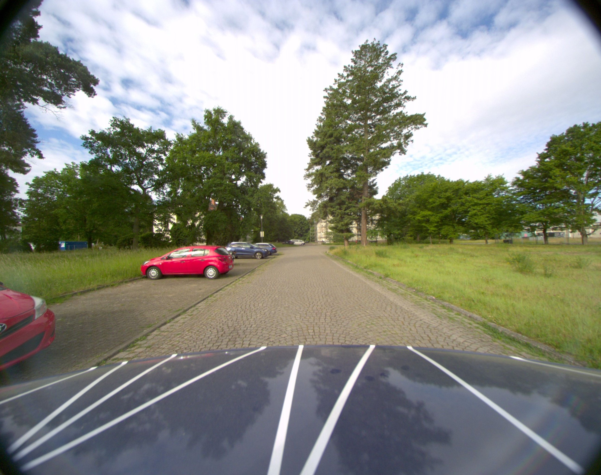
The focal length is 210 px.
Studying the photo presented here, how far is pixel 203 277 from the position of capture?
9.36 meters

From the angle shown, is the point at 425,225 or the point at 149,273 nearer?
the point at 149,273

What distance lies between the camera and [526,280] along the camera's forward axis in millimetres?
7600

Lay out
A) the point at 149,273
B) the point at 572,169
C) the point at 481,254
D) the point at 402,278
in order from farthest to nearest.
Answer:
the point at 572,169 → the point at 481,254 → the point at 149,273 → the point at 402,278

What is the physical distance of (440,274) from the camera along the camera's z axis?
869 cm

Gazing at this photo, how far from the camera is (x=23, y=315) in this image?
2.94m

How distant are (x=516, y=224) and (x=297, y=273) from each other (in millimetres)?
30616

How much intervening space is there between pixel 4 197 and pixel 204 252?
48.9m

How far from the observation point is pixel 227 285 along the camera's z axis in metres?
8.44

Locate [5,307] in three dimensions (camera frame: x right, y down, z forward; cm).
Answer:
(-417, 95, 297)

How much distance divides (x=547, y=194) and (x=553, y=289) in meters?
26.3

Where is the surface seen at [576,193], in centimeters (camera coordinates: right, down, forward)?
(2476, -421, 1904)

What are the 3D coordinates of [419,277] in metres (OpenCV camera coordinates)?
(4.39, 1.42, 7.88)

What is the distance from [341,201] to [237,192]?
1926cm

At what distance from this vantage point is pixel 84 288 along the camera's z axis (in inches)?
288

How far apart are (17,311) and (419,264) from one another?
1402 centimetres

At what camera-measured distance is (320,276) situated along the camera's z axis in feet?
32.0

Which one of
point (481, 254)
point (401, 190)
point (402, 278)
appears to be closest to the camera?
point (402, 278)

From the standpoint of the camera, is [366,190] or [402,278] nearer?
[402,278]

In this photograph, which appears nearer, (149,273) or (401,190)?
(149,273)

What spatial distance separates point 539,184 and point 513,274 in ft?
70.1

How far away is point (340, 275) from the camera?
10.0 metres

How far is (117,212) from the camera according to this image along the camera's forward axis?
25068 millimetres
